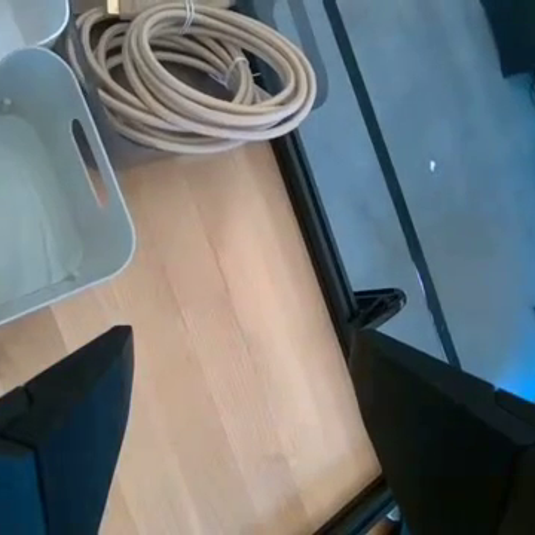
> If the gripper moves 9.9 cm in the direction it points, is it still short of the white bin at 40,231, or not?
yes
> Which way is the white bin at 40,231, left or right of the gripper jaws?
left
